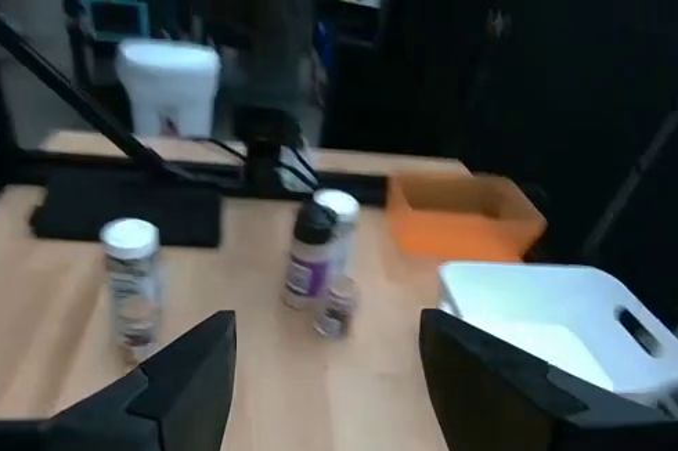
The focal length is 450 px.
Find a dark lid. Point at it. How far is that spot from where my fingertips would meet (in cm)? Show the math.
Where the fingertips would meet: pixel (328, 327), depth ≈ 10.9 cm
Dark lid: pixel (316, 219), depth ≈ 44.0 cm
Forward = object depth - fingertip depth = 44.0 - 10.9 = 33.1 cm
Right of the fingertips ≈ 2.0 cm
Down from the fingertips ≈ -5.0 cm
Straight-line distance = √(forward² + right² + down²) = √(33.1² + 2.0² + (-5.0)²) = 33.5 cm
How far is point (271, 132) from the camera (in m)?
0.600
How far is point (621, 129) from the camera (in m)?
1.231
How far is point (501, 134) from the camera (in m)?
1.273
